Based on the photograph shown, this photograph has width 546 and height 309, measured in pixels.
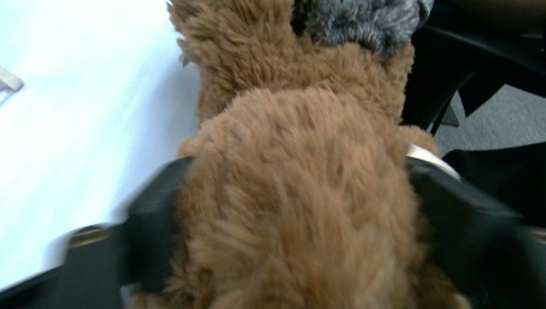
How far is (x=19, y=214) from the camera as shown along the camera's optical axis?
0.17 m

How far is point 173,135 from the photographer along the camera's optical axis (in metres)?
0.22

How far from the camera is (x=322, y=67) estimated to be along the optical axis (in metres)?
0.14

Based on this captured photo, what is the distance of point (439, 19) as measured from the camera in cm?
29.6

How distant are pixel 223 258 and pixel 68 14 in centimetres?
33.9

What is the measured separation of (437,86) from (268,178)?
0.39 metres

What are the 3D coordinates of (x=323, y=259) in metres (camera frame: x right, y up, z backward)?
(0.012, -0.025, -0.066)

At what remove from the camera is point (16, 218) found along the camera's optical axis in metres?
0.17

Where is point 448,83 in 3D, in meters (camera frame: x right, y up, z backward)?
(0.233, 0.095, -0.368)

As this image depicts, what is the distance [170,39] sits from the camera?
28.6cm

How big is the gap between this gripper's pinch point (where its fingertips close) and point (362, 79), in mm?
59

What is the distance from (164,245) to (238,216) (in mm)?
20

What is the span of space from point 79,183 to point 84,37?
0.545 feet

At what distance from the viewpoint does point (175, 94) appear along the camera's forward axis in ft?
0.80

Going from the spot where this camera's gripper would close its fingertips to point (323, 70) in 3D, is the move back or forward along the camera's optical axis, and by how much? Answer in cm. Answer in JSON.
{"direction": "forward", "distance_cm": 2.4}

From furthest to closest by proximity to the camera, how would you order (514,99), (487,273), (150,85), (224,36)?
1. (514,99)
2. (150,85)
3. (224,36)
4. (487,273)

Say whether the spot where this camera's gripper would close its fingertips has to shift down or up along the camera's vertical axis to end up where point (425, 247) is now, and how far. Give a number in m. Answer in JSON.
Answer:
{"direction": "down", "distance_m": 0.019}

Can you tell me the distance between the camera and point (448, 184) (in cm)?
7.5

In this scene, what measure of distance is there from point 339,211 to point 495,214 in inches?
1.38

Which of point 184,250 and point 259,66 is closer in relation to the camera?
point 184,250

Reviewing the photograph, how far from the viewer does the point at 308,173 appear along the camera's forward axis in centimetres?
7.3

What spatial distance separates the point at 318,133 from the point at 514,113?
5.630 ft

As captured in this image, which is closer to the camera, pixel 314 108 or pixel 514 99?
pixel 314 108

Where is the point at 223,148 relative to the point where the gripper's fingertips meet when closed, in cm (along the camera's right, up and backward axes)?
(-2.4, 0.9, 3.4)

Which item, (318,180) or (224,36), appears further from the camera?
(224,36)

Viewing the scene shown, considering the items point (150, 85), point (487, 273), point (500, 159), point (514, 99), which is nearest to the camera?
point (487, 273)

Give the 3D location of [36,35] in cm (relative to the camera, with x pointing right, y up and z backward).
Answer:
(-22.1, 11.2, -26.0)
